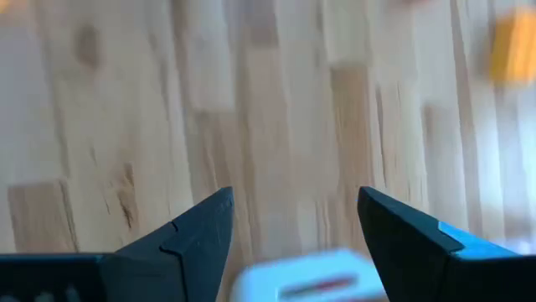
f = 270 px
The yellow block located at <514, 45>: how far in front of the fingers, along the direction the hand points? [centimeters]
18.3 centimeters
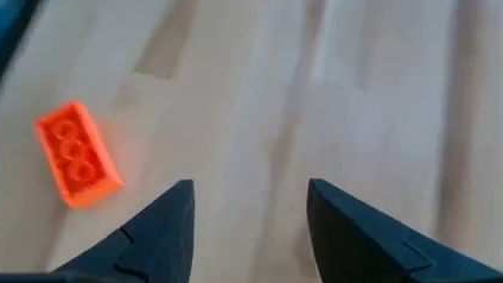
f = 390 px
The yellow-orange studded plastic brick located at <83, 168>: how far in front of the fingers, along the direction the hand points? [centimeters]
12.3 centimeters
